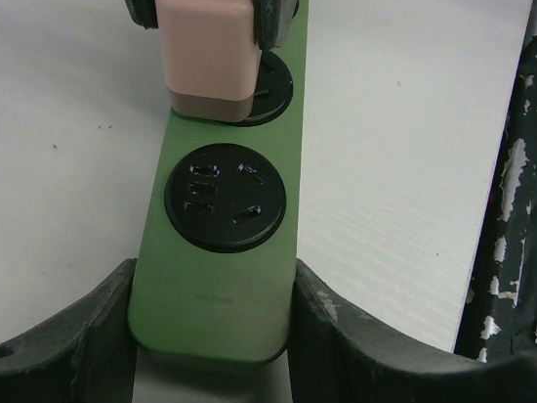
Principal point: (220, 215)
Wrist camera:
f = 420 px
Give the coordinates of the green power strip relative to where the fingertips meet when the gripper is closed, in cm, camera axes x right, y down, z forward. (-0.1, 0.7, -3.6)
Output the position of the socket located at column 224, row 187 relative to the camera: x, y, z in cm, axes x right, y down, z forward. (0.1, -0.8, 12.6)
